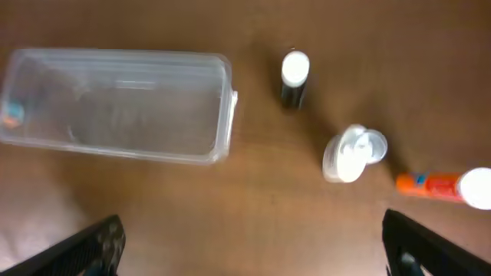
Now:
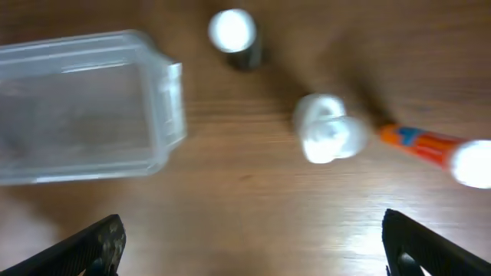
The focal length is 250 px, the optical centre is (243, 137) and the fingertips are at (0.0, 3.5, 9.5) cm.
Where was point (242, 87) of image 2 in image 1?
[284, 125]
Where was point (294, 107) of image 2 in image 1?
[324, 147]
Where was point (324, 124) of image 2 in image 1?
[355, 139]
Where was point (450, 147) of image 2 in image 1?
[457, 177]
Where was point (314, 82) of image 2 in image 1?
[343, 127]
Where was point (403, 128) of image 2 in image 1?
[416, 173]
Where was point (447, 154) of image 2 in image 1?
[455, 182]
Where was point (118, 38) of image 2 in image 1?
[209, 58]
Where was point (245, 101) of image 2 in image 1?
[284, 136]
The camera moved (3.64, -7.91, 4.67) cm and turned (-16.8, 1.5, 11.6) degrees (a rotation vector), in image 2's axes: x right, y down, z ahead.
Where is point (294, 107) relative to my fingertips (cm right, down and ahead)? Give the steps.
Match in image 1: (324, 147)
Lens distortion: small
Without the rotation = (324, 147) rotated by (16.8, -1.5, -11.6) degrees = (313, 56)
Parallax in y = 56 − 107 = -51 px
Pixels from centre = 56 − 137 = -81 px
Depth = (focal length × move down − pixels from centre × move ahead) / parallax = (250 × (-7.91) − (-81) × 4.67) / (-51) = (-1977.5 − (-378.27)) / (-51) = -1599.23 / (-51) = 31.4 cm
Right of the camera = (x − centre x) × depth / focal length = (294 − 243) × 31.4 / 250 = 6.4 cm
Down from the camera = (y − centre y) × depth / focal length = (107 − 137) × 31.4 / 250 = -3.8 cm
From the fingertips = (right, down, depth) − fingertips = (6.4, -3.8, 31.4) − (0.0, 3.5, 9.5) = (6.4, -7.3, 21.9) cm
Is that point where the fingertips would close? no
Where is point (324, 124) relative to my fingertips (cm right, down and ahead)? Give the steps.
Match in image 1: (355, 139)
Lens distortion: small
Without the rotation = (355, 139) rotated by (16.8, -1.5, -11.6) degrees = (344, 41)
Parallax in y = 41 − 124 = -83 px
Pixels from centre = 41 − 137 = -96 px
Depth = (focal length × move down − pixels from centre × move ahead) / parallax = (250 × (-7.91) − (-96) × 4.67) / (-83) = (-1977.5 − (-448.32)) / (-83) = -1529.18 / (-83) = 18.4 cm
Right of the camera = (x − centre x) × depth / focal length = (324 − 243) × 18.4 / 250 = 6.0 cm
Down from the camera = (y − centre y) × depth / focal length = (124 − 137) × 18.4 / 250 = -1.0 cm
From the fingertips = (right, down, depth) − fingertips = (6.0, -1.0, 18.4) − (0.0, 3.5, 9.5) = (6.0, -4.5, 8.9) cm
Is that point where the fingertips would close? no
